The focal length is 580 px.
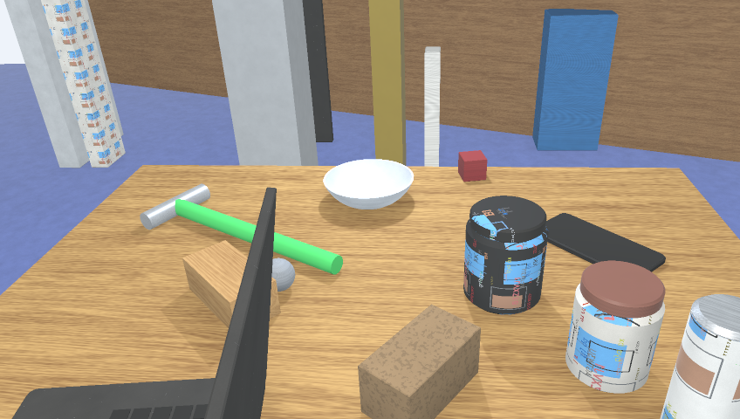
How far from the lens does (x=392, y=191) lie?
0.90 metres

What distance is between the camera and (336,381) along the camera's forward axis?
1.842ft

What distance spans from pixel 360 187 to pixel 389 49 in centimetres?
163.1

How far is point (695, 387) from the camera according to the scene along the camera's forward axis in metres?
0.44

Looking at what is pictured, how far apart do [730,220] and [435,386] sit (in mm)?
2517

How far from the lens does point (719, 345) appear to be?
16.19 inches

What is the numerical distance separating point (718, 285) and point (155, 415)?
2.038 ft

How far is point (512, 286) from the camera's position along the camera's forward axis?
2.008ft

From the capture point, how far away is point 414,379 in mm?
482

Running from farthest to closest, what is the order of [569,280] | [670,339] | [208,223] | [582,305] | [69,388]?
[208,223] > [569,280] > [670,339] > [69,388] > [582,305]

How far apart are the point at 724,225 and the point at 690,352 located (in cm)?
42.8

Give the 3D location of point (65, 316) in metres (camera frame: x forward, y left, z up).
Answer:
(0.671, 0.355, -0.125)

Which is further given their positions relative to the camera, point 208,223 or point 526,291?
point 208,223

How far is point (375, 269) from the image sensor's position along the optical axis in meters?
0.73

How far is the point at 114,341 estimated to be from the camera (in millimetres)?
628

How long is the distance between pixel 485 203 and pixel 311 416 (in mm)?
289

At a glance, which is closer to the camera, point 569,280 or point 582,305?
point 582,305

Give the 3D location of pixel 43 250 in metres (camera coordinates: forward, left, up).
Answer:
(2.550, 1.447, -0.180)

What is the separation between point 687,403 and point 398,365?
0.23 m

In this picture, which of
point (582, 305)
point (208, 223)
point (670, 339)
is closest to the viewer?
point (582, 305)

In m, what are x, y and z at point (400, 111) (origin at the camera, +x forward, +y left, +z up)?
(2.545, -0.133, 0.434)

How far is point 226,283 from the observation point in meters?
0.64

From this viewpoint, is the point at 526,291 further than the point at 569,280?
No
